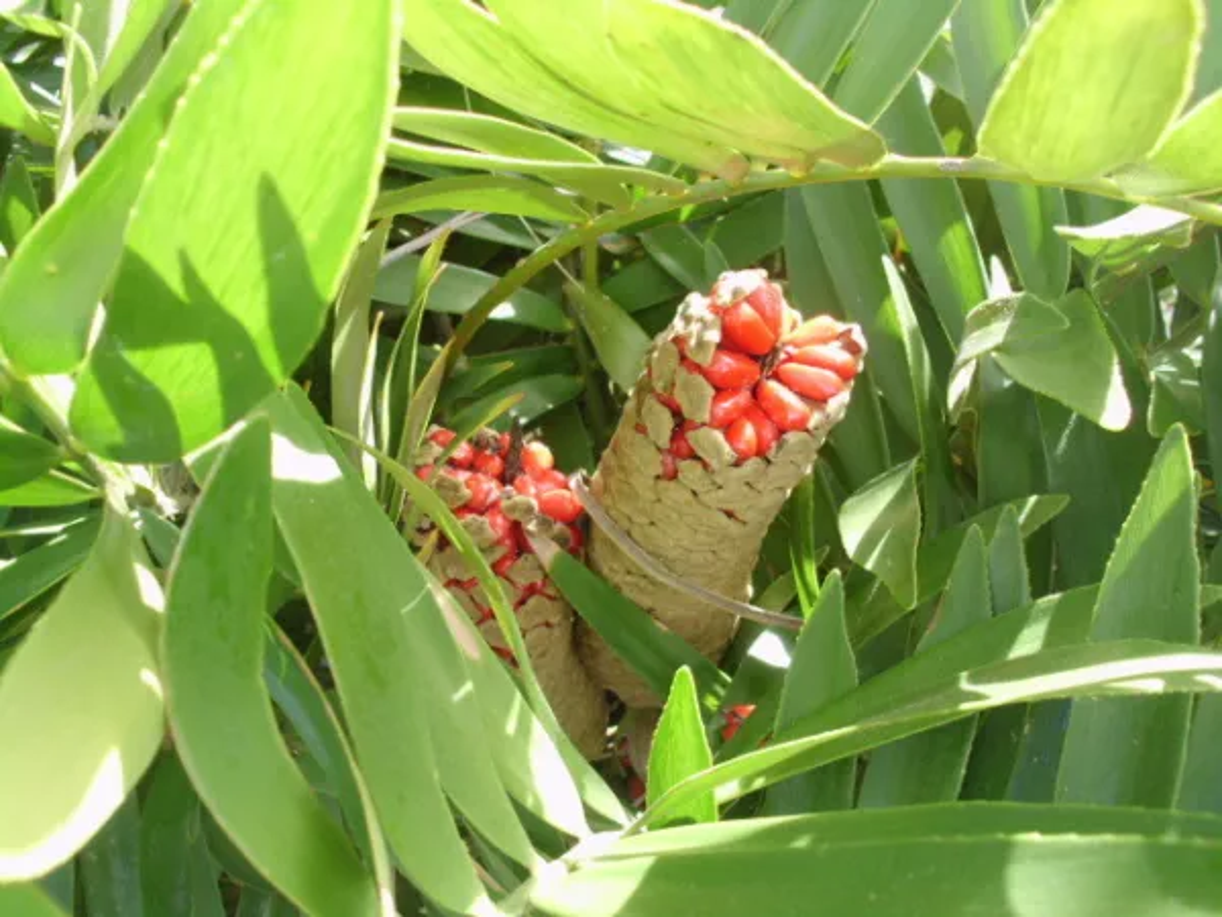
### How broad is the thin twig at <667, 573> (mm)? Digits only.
4

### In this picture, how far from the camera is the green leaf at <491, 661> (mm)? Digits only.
482

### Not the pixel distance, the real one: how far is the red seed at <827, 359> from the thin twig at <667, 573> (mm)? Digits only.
84

